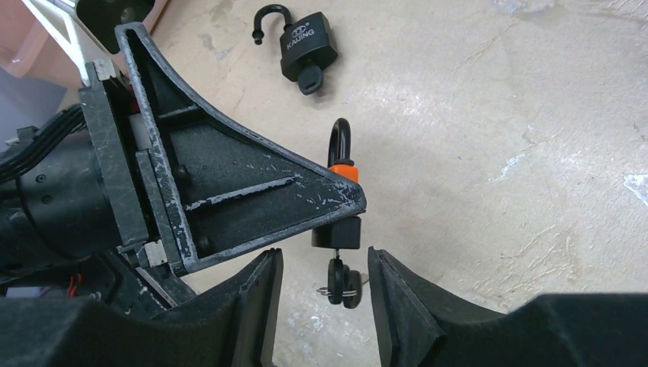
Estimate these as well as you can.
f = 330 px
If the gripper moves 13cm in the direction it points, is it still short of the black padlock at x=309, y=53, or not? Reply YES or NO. YES
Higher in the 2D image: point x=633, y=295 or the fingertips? the fingertips
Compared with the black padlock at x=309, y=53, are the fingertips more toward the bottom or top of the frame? bottom
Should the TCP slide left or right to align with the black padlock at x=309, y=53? left
